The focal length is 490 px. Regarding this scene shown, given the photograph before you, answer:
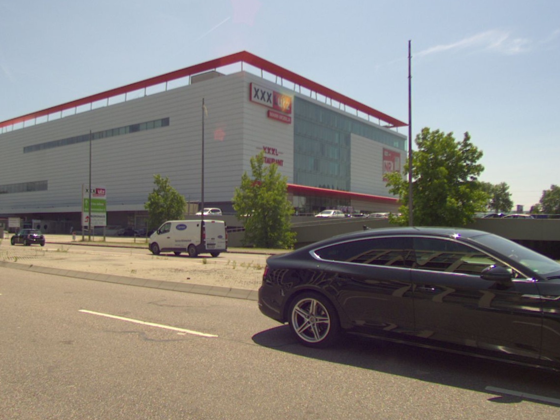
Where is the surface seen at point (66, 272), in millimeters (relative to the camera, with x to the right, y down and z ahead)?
(-6037, 1734, 13138)

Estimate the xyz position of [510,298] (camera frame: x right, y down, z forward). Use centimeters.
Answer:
(196, 75, 468)

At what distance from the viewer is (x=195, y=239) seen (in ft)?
82.0

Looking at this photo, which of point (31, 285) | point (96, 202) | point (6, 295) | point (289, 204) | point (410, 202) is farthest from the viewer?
point (96, 202)

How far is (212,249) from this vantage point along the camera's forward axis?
24296mm

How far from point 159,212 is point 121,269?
33820 millimetres

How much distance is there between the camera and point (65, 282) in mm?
11636

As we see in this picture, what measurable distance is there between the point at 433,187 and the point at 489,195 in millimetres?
3497

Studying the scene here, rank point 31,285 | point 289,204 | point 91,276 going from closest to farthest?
1. point 31,285
2. point 91,276
3. point 289,204

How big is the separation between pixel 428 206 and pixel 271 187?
1286 centimetres

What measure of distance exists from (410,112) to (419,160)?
181 inches

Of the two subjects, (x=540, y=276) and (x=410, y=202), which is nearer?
(x=540, y=276)

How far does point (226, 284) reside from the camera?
34.7 ft

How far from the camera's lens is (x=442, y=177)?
31.4m

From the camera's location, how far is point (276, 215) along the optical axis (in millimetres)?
38498

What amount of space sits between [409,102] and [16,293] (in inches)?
938

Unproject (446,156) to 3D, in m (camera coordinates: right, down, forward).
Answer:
(10.15, -3.25, 32.92)

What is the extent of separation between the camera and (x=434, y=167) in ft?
107

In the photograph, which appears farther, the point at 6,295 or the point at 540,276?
the point at 6,295

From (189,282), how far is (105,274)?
10.2 feet

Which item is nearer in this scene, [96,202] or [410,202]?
[410,202]

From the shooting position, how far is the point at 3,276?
1279cm

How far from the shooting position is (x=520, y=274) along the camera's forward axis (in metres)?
4.73
